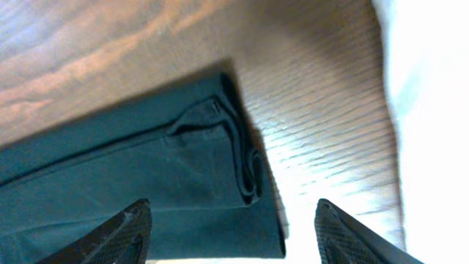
**Question:** If the gripper moves 160 millimeters in the direction it points, is it still short of the black fabric at (163, 149), or not?
A) No B) Yes
**Answer:** A)

**Question:** In the photo, does the black fabric at (163, 149) appear to the left of the hand?
A) No B) Yes
**Answer:** B)

